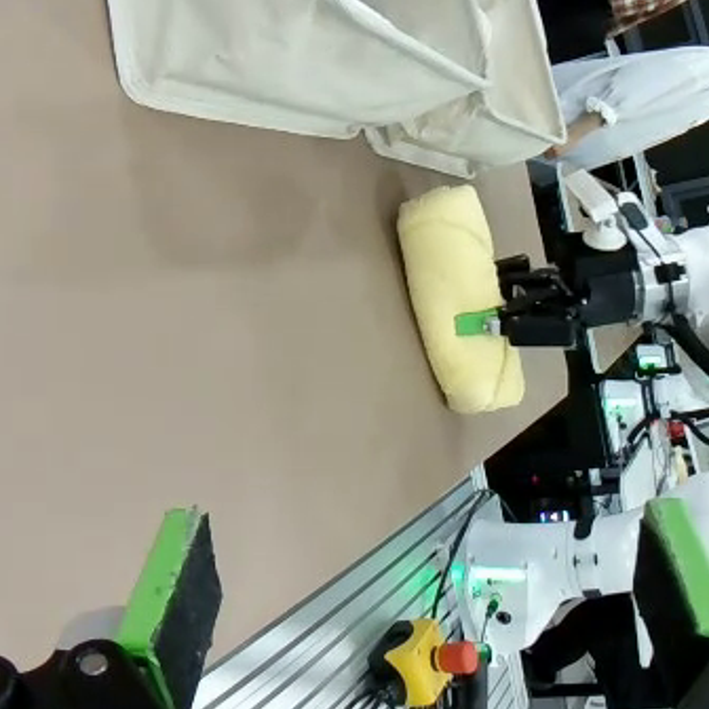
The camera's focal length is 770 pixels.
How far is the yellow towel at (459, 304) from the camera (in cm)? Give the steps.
True span: about 20.5 cm
Opposite edges: (433, 189), (484, 409)
Span in pixels = sqrt((484 - 433)^2 + (409 - 189)^2) = 226 px
Depth = focal length * true span / span in pixels = 770 * 20.5 / 226 = 69.8 cm
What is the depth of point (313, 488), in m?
0.496
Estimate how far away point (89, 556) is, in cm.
31.8
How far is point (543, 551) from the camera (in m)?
1.016
